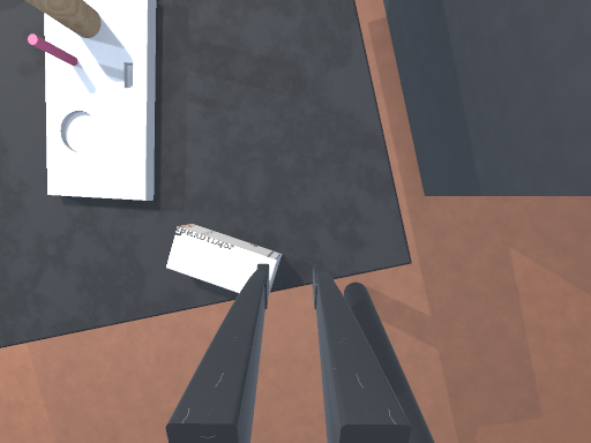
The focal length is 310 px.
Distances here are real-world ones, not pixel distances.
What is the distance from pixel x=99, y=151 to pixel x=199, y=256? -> About 12.6cm
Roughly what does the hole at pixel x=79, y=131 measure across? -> About 3.5cm
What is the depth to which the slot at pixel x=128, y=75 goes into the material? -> About 0.5cm
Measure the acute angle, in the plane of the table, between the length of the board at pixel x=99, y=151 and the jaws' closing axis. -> About 88 deg
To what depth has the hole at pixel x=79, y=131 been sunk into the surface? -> About 0.5cm
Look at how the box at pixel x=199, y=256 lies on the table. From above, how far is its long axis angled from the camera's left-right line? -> About 18 deg
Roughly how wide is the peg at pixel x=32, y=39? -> About 0.8cm
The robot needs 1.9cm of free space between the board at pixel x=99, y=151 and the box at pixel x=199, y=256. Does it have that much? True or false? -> True
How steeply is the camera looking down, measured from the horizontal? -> About 83 deg
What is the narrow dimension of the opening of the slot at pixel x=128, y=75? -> About 0.8cm
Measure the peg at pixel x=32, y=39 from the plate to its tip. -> About 3.7cm
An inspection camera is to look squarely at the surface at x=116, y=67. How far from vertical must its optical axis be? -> About 0 deg
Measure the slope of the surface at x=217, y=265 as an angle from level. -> About 0 deg
